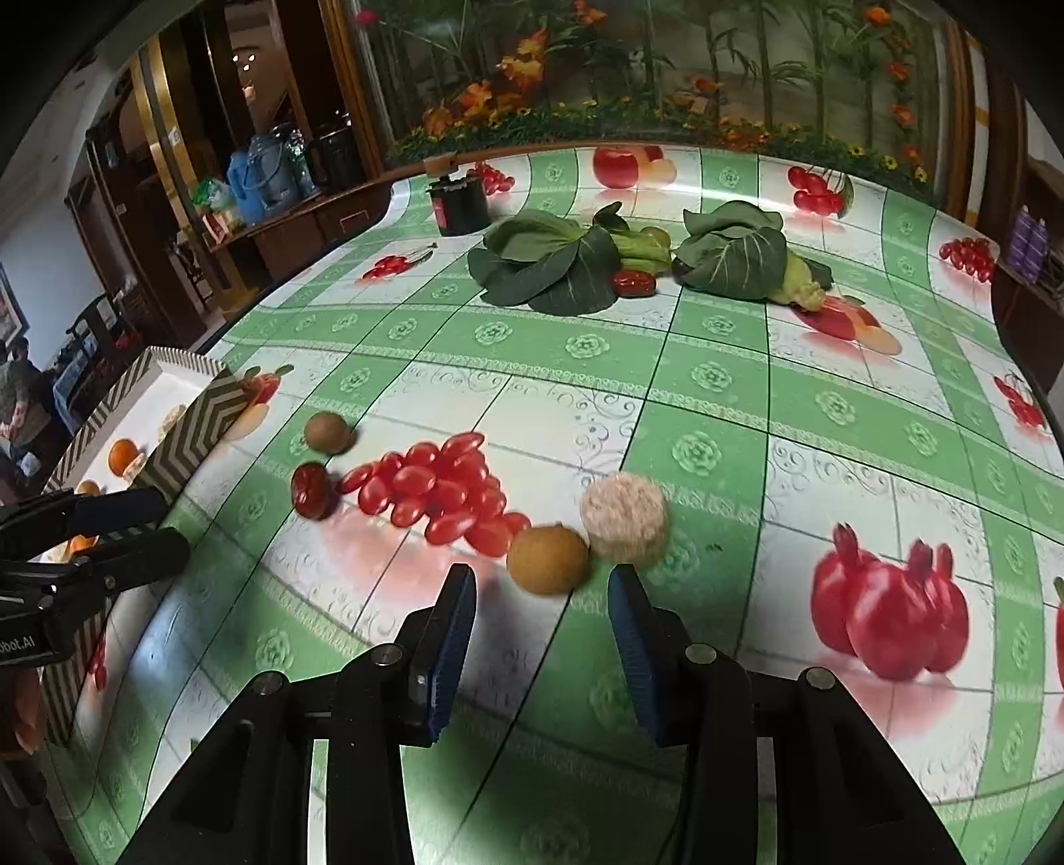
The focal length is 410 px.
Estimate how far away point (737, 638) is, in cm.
11.3
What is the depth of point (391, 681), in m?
0.069
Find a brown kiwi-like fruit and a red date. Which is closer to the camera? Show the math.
Brown kiwi-like fruit: pixel (547, 557), depth ≈ 12.0 cm
Red date: pixel (311, 491), depth ≈ 15.8 cm
Depths: 12.0 < 15.8
Closer: brown kiwi-like fruit
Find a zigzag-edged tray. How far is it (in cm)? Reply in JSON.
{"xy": [193, 426], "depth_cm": 19.7}
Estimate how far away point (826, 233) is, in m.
0.267
